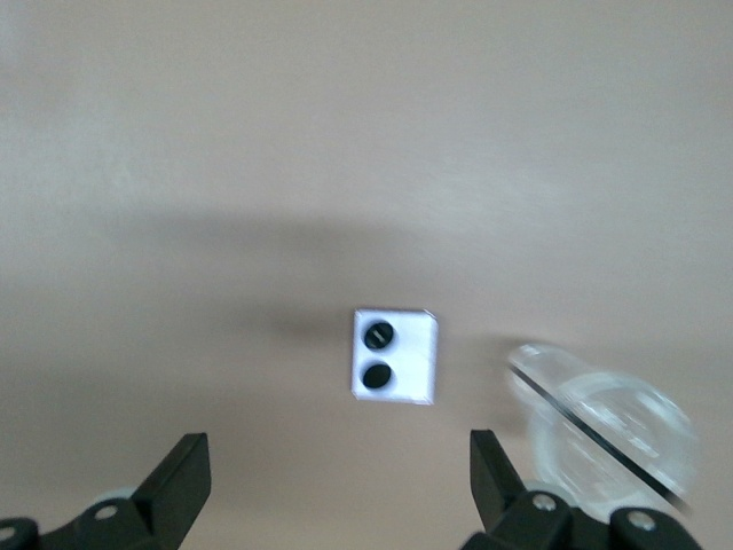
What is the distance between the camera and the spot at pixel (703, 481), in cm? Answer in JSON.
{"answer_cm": 42.2}

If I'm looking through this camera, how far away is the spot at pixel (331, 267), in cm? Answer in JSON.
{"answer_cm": 42.0}

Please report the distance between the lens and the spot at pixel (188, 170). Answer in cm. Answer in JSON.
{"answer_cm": 41.6}

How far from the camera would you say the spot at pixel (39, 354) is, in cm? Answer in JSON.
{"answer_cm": 45.4}

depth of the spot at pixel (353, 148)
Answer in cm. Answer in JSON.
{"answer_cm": 40.3}

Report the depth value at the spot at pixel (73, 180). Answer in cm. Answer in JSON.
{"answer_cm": 42.6}

